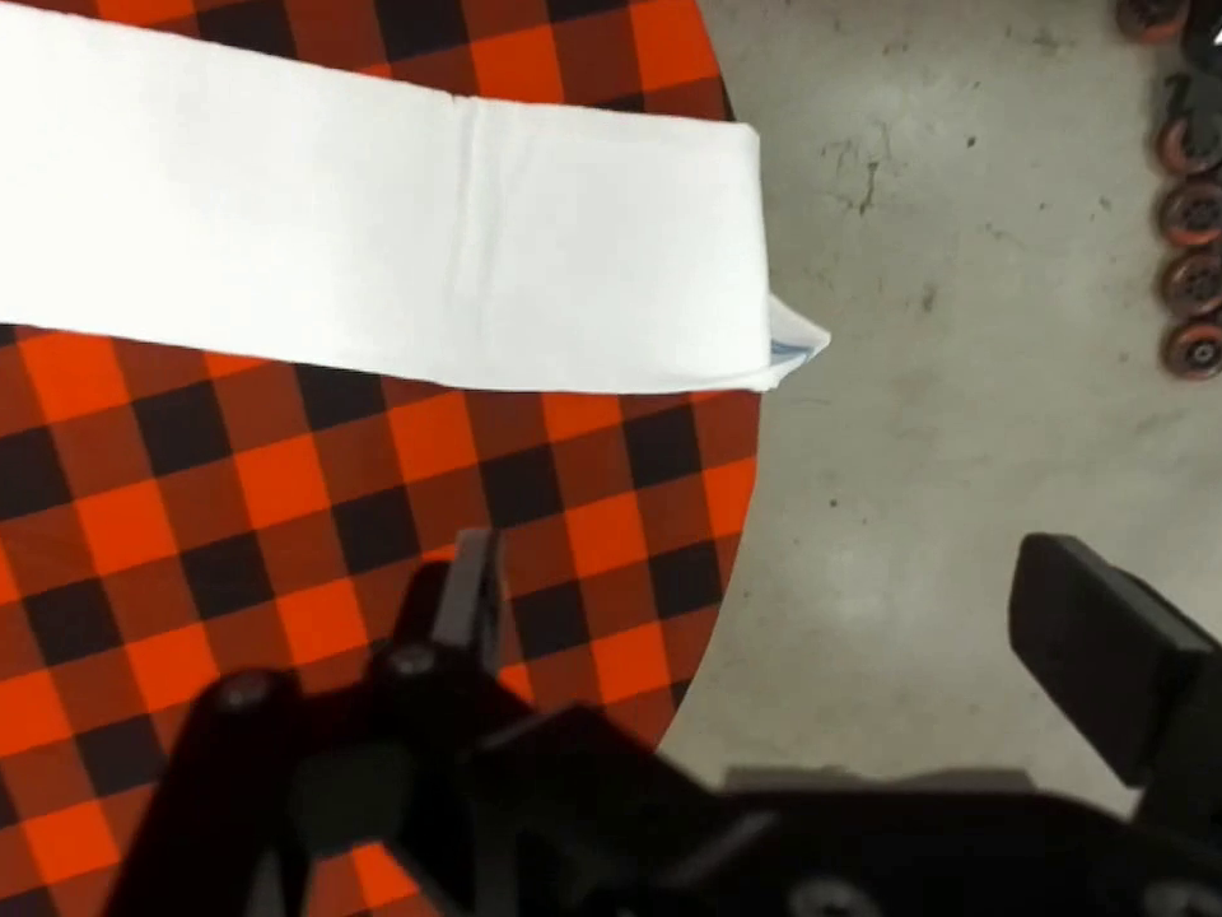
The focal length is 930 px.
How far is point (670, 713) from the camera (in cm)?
53.8
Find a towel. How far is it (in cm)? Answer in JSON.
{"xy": [295, 217], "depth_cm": 44.4}
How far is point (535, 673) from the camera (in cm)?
51.8
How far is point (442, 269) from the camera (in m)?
0.46
